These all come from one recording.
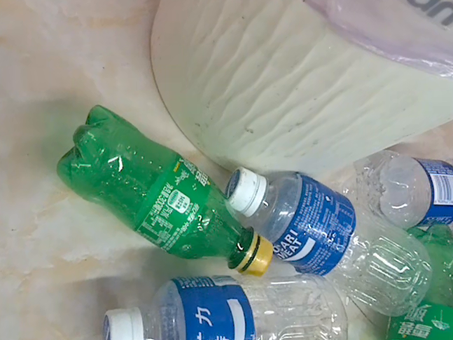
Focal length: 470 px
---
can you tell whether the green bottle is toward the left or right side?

left

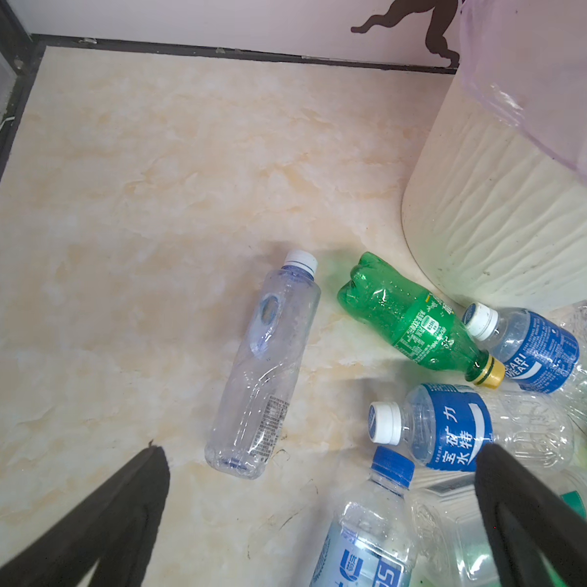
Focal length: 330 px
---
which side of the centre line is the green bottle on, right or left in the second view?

right

